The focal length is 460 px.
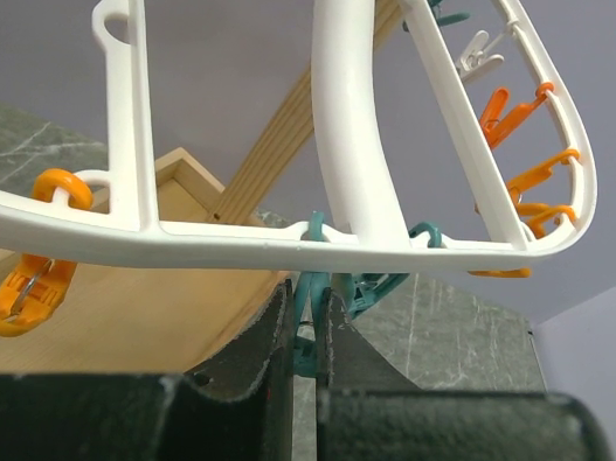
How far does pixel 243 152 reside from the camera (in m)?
0.670

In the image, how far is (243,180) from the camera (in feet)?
1.972

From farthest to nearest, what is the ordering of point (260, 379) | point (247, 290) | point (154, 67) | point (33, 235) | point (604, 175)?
point (604, 175), point (247, 290), point (154, 67), point (33, 235), point (260, 379)

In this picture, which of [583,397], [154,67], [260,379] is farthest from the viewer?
[583,397]

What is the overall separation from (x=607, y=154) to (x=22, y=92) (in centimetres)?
82.1

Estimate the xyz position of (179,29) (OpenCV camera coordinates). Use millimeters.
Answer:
(-149, -234, 545)

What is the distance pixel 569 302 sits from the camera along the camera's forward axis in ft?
3.201

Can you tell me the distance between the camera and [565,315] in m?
1.000

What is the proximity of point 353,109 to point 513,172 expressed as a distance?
0.609 meters

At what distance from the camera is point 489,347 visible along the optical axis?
0.885 m

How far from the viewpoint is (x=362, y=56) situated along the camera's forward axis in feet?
0.572

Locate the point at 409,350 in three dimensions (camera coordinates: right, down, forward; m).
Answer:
(0.172, 0.203, 0.759)

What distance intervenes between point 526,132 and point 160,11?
0.502m

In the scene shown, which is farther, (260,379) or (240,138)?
(240,138)

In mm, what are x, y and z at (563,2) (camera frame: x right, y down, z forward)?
(288, -256, 502)

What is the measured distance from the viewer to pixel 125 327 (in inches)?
20.74

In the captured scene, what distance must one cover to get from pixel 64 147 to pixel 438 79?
55.3 centimetres

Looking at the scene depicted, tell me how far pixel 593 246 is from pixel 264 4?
2.352ft

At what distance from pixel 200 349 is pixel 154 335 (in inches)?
2.16

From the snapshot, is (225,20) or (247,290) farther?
(247,290)

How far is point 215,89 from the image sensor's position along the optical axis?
0.599 m

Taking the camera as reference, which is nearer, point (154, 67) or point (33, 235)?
point (33, 235)

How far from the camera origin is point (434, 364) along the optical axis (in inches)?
30.40
